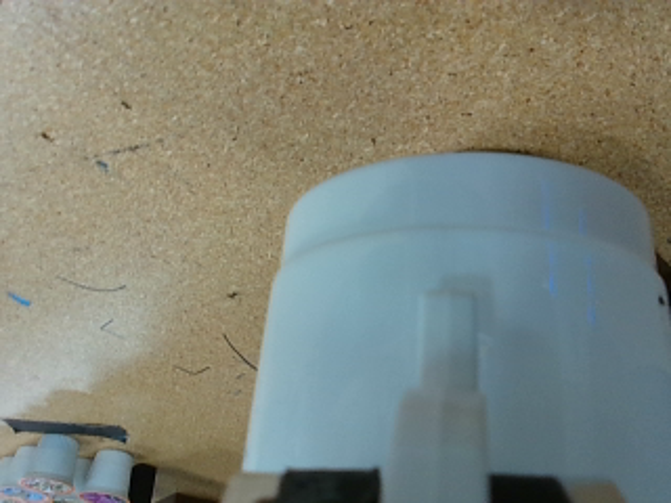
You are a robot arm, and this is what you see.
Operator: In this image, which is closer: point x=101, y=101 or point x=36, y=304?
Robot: point x=101, y=101
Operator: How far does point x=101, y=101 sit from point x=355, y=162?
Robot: 11.0 cm
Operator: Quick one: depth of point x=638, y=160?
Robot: 28.0 cm
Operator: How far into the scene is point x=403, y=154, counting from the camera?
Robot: 28.5 cm
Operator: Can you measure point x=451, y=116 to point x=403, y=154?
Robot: 2.9 cm
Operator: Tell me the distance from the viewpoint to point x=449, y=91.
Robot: 25.5 cm
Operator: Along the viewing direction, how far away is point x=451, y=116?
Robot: 26.5 cm
